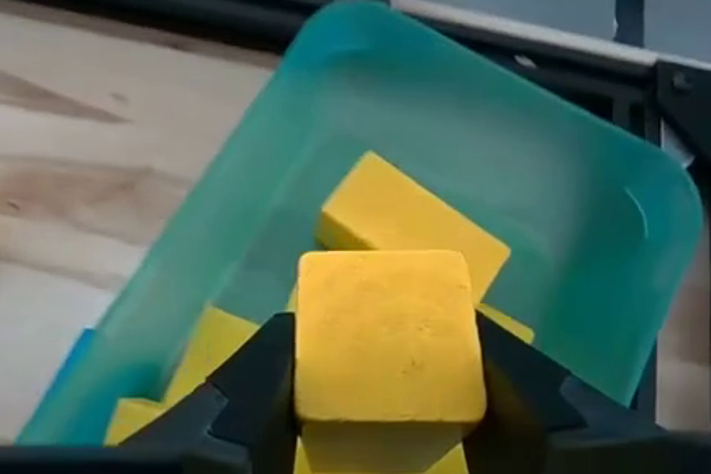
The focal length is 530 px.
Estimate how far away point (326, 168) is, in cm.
21.6
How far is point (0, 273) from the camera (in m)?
0.198
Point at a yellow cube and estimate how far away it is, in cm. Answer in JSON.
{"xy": [128, 414], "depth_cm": 14.9}
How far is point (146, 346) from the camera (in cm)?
18.1
